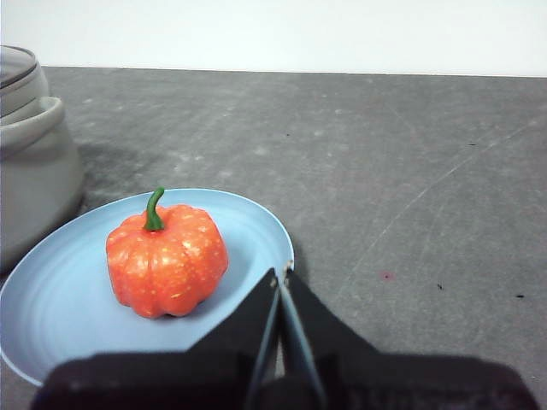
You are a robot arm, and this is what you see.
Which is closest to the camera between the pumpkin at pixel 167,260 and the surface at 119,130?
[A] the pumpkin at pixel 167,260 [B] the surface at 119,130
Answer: [A]
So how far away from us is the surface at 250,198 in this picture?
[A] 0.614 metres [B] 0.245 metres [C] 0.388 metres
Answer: [C]
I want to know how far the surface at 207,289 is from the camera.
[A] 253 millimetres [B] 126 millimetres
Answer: [A]
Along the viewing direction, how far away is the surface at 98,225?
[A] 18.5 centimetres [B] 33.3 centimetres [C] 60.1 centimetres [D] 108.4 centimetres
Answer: [B]
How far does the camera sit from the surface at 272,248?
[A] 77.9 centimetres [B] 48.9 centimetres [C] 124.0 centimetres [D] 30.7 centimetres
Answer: [D]
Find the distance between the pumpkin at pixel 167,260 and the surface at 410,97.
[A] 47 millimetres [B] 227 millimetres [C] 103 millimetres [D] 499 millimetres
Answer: [D]
